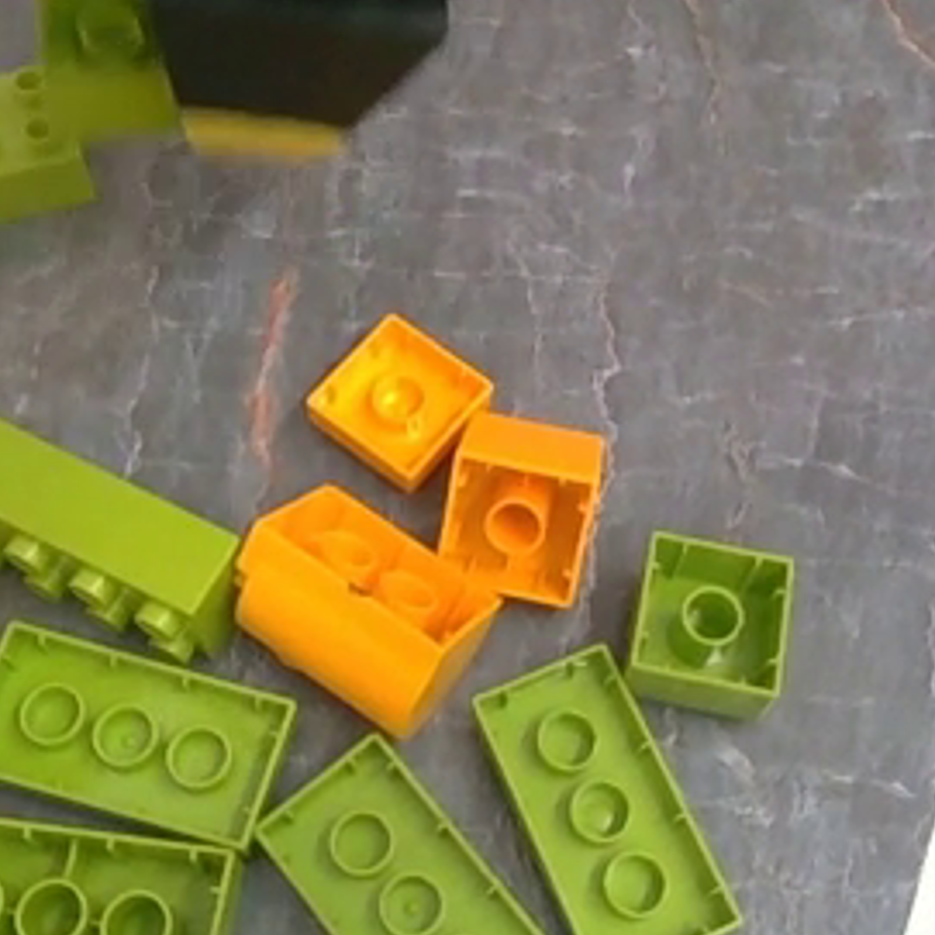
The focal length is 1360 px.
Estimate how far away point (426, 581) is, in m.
0.29
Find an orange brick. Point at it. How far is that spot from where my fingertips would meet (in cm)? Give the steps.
Where the fingertips would meet: at (545, 923), depth ≈ 9.4 cm
Orange brick: at (526, 477), depth ≈ 30.3 cm
Ahead = object depth - fingertip depth = 30.3 - 9.4 = 20.9 cm
Right of the fingertips ≈ -0.2 cm
Down from the fingertips ≈ -2.2 cm
Total distance = √(ahead² + right² + down²) = √(20.9² + (-0.2)² + (-2.2)²) = 21.0 cm
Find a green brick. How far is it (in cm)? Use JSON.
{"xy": [412, 902], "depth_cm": 27.0}
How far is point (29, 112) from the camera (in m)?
0.34
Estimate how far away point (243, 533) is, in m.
0.31
